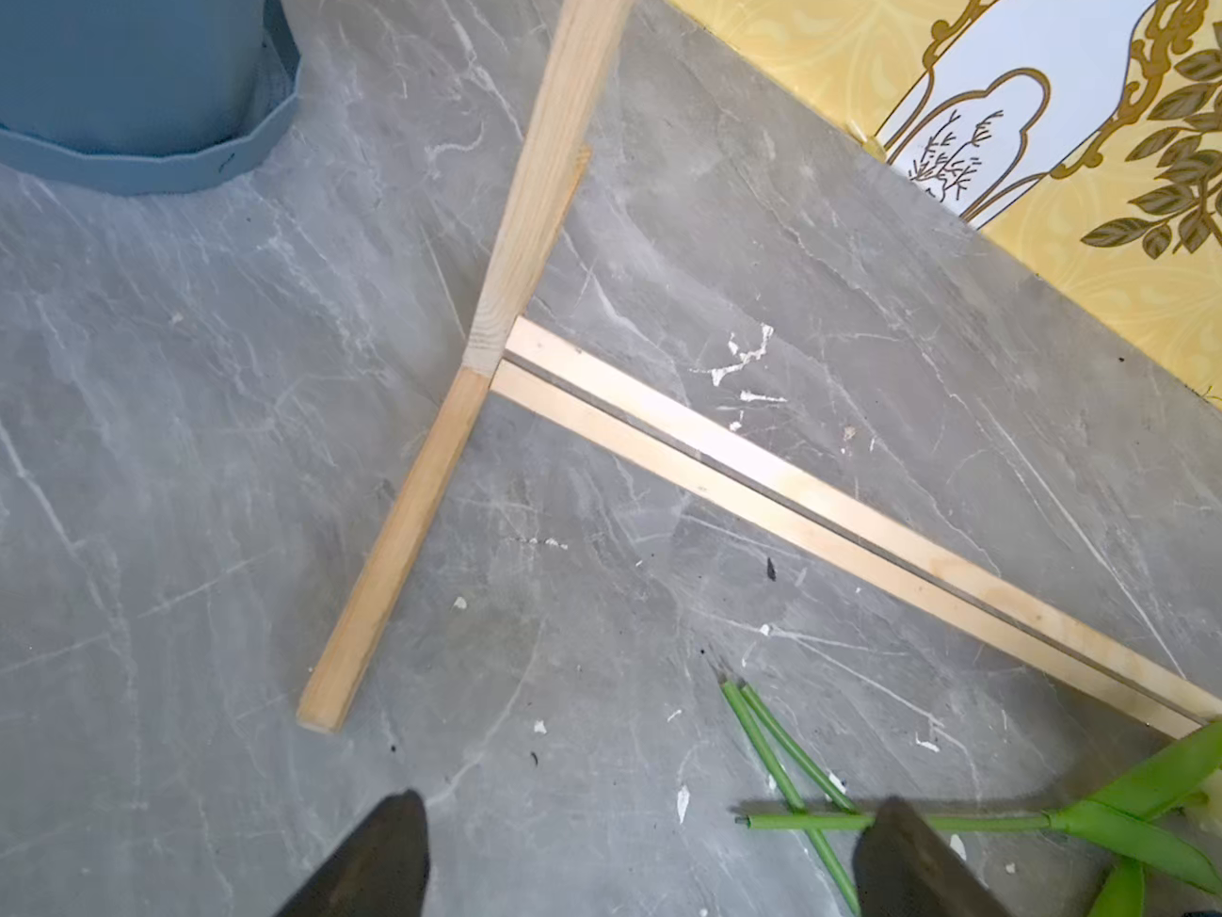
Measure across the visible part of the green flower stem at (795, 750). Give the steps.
Real size ≈ 6.6 cm
Opposite edges: (739, 685), (850, 813)
Size in pixels = √((850 − 739)² + (813 − 685)²) = 169 px
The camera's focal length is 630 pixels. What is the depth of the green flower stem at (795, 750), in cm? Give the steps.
Depth = focal length × real size / size in pixels = 630 × 6.6 / 169 = 24.6 cm
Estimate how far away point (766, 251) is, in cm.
38.0
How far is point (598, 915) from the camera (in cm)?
20.7
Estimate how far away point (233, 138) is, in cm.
25.0
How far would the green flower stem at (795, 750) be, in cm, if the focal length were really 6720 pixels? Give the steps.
Depth = focal length × real size / size in pixels = 6720 × 6.6 / 169 = 262.4 cm
